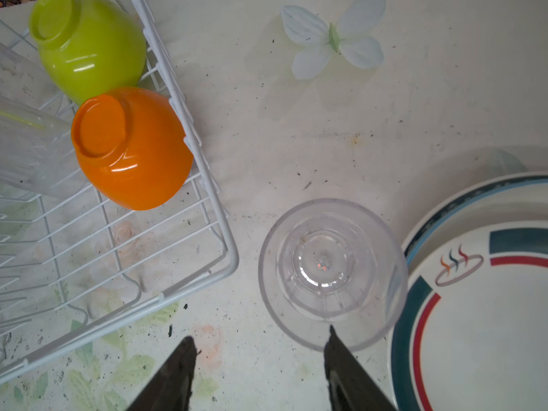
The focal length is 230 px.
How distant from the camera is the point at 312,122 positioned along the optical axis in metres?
0.24

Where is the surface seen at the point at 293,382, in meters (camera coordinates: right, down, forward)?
(0.017, 0.157, 0.212)

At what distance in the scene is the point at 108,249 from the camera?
26.4 cm

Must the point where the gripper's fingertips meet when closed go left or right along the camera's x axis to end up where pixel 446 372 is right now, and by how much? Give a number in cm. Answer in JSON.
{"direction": "right", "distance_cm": 12.8}

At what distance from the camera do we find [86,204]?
278 millimetres

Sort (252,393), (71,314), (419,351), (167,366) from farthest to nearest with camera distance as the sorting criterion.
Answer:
(71,314) → (252,393) → (419,351) → (167,366)

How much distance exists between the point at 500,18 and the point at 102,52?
1.204ft

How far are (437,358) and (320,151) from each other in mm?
181

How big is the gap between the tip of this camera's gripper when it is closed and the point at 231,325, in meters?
0.15

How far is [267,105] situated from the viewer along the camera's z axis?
25.2 cm

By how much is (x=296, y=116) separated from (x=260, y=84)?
55mm

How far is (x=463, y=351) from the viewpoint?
0.17 m

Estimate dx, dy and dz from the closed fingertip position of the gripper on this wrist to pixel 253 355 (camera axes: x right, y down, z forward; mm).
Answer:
(-13, 84, 130)

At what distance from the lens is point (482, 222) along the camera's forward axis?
0.553ft

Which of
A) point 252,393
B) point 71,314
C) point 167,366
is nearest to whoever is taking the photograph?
point 167,366

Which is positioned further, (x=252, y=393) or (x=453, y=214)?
(x=252, y=393)

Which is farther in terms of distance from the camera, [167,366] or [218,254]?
[218,254]

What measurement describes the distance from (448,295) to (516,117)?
15.7 centimetres

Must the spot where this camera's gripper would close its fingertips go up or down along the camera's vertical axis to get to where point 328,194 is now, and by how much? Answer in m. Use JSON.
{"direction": "up", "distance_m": 0.065}

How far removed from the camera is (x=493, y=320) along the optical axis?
0.17 metres

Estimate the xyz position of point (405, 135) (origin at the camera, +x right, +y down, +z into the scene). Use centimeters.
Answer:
(12.0, -6.0, 22.4)

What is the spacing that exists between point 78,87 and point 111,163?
11.4cm

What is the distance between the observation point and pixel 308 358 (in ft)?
0.70

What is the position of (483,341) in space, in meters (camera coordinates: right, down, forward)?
(0.146, 0.089, 0.167)

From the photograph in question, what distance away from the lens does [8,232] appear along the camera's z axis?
296 mm

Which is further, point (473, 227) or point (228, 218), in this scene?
point (228, 218)

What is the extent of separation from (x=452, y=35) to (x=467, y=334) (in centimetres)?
23.9
